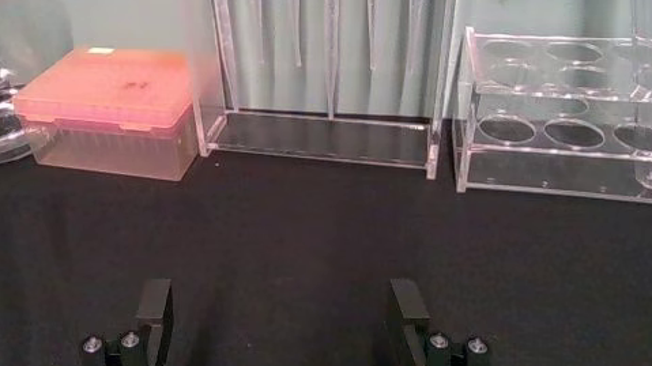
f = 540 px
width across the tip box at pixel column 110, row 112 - 11.8 cm
